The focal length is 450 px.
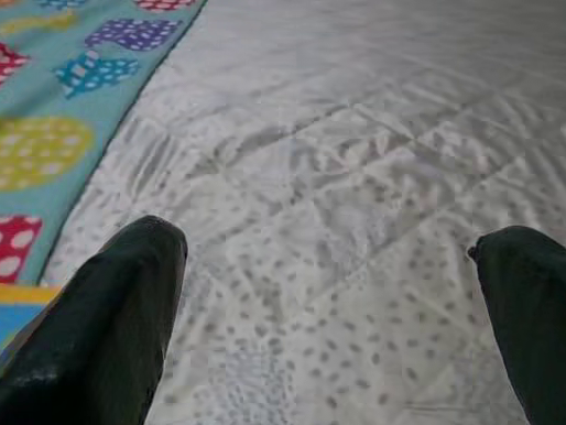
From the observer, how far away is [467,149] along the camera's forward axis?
511 millimetres

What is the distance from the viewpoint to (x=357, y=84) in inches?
25.09

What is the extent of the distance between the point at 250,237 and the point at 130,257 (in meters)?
0.324

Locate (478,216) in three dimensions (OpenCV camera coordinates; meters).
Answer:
(0.187, 0.004, 0.421)

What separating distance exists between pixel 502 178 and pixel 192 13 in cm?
64.9

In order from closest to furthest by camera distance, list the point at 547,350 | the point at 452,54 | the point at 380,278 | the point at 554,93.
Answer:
the point at 547,350
the point at 380,278
the point at 554,93
the point at 452,54

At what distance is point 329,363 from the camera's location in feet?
1.000

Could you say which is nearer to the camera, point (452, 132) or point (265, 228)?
point (265, 228)

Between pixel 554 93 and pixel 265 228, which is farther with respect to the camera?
pixel 554 93

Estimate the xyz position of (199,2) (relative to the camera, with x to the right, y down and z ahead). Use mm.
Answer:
(-164, -416, 901)

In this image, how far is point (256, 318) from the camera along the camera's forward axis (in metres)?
0.334

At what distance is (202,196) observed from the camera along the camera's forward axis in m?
0.444

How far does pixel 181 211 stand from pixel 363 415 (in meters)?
0.245

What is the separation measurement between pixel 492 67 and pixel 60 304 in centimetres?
76.5

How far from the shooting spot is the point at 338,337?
1.050 ft

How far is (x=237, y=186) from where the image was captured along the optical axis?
1.494ft

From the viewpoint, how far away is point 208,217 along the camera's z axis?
42.0 cm

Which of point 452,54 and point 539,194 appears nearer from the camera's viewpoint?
point 539,194

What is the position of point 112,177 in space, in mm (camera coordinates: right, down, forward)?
(-173, -35, 464)

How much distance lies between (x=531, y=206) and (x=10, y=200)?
50.0 centimetres

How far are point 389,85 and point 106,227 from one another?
0.433 m

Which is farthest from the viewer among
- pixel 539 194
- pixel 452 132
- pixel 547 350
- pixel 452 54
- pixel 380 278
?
pixel 452 54

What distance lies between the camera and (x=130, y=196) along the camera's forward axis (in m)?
0.442
